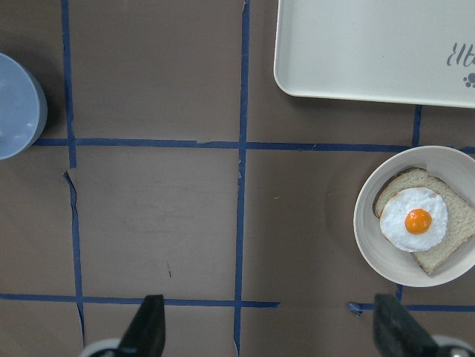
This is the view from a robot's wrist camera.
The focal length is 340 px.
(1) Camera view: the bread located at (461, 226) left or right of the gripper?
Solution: Confirmed: right.
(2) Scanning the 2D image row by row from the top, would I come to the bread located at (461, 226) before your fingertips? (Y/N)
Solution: Y.
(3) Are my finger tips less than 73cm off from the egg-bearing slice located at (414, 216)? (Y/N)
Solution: Y
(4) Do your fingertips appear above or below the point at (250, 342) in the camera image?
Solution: The fingertips appear above the point at (250, 342) in the camera image.
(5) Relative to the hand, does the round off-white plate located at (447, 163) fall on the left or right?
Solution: right
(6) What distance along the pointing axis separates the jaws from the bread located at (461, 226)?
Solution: 12in.
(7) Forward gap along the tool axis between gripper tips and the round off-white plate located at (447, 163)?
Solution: That'd be 13in.
